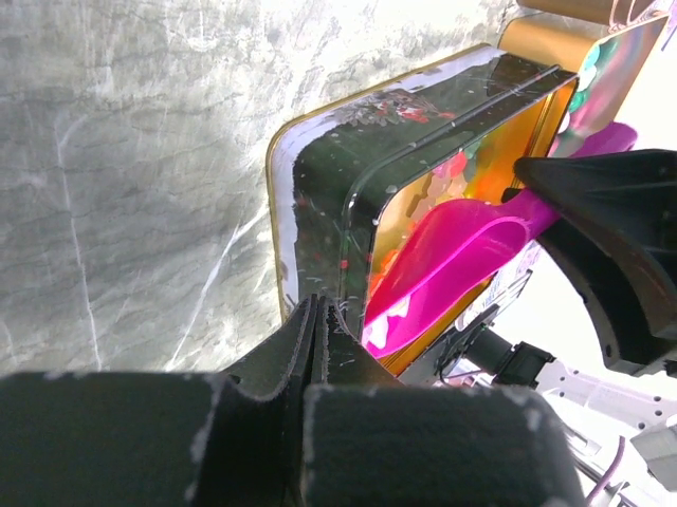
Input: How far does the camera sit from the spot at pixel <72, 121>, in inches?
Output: Approx. 4.1 inches
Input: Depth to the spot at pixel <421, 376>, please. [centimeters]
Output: Approx. 57.9 centimeters
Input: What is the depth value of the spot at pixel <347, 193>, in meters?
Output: Approx. 0.139 meters
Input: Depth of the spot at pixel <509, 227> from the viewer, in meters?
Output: Approx. 0.222 meters
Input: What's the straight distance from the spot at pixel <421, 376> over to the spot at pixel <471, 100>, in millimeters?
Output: Approx. 466 millimeters
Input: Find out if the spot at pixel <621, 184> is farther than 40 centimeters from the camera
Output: No
